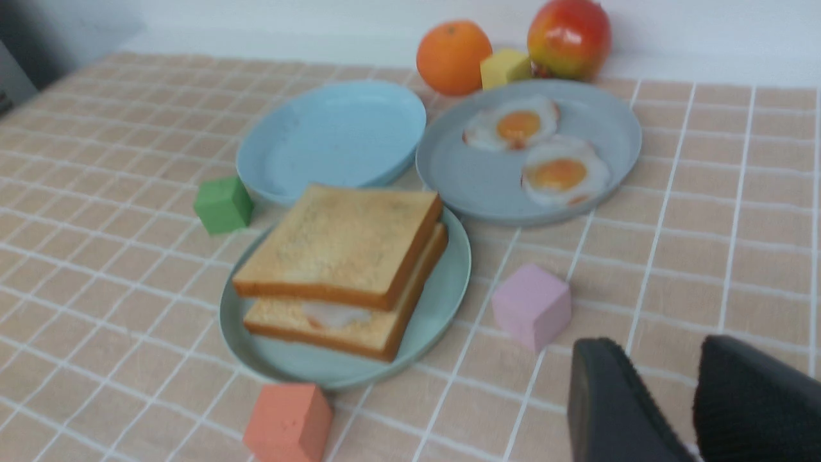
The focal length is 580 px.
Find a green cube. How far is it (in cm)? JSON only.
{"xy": [223, 206], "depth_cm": 49.5}
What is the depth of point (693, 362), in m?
0.344
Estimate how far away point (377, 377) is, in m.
0.364
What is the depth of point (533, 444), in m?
0.327
